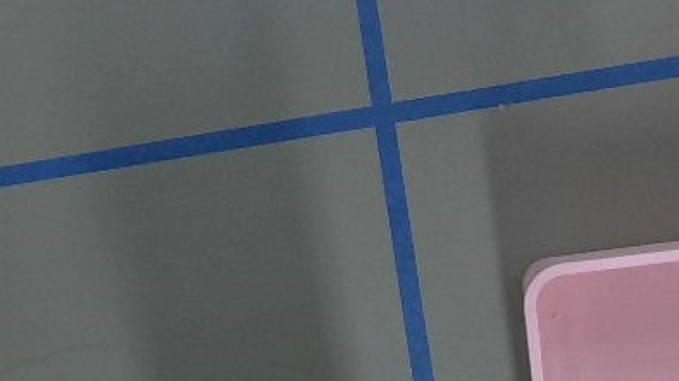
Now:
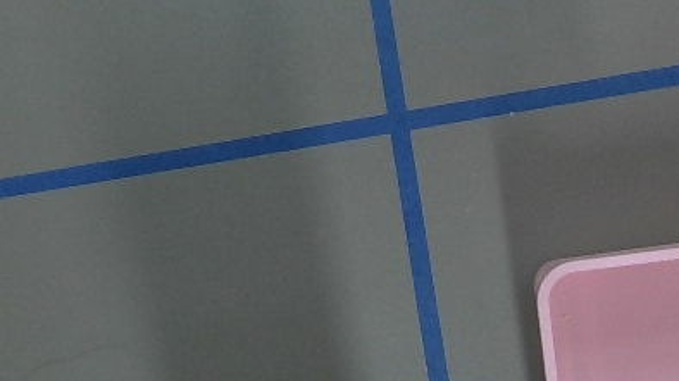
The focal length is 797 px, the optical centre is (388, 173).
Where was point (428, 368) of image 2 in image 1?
[413, 369]
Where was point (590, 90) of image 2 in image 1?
[583, 82]
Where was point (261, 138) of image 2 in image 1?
[240, 131]
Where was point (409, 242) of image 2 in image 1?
[394, 239]
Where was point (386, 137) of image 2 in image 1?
[371, 130]
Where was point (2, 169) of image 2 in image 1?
out of view
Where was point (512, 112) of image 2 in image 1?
[502, 105]
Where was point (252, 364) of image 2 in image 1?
[231, 364]
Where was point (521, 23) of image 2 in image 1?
[511, 12]
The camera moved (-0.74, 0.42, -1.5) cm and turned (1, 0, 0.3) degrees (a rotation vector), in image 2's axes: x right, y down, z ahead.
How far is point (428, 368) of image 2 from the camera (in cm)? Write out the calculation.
Match in image 1: (413, 369)
Lens distortion: small
Corrected for the turn = (413, 369) rotated by (-1, 0, -0.3) degrees = (414, 384)
Shift in y = 384 − 368 = 16 px
Pixels from centre = 384 − 173 = 211 px
Depth = (focal length × move down − pixels from centre × move ahead) ÷ shift = (797 × 0.42 − 211 × (-1.5)) ÷ 16 = (334.74 − (-316.5)) ÷ 16 = 651.24 ÷ 16 = 40.7 cm
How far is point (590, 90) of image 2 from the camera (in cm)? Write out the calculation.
Match in image 1: (583, 82)
Lens distortion: small
Corrected for the turn = (583, 82) rotated by (-1, 0, -0.3) degrees = (582, 95)
Shift in x = 582 − 590 = -8 px, too small to triangulate
Depth by eye ≈ 40.1 cm
